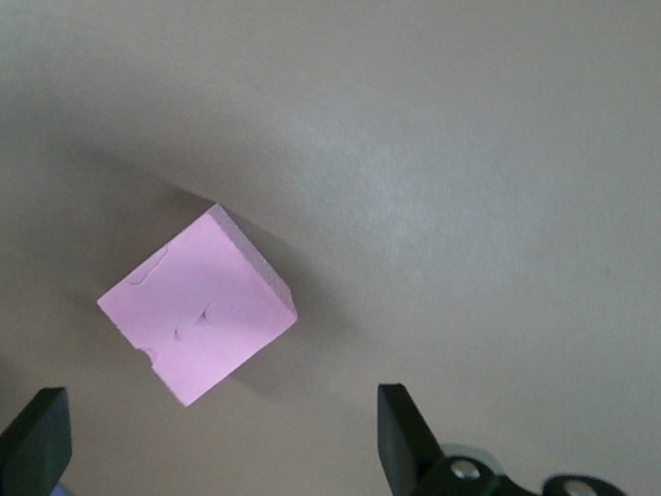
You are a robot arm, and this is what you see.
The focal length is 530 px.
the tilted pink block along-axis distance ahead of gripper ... 0.053 metres.
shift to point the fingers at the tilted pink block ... 0.014 metres to the left and 0.012 metres up.
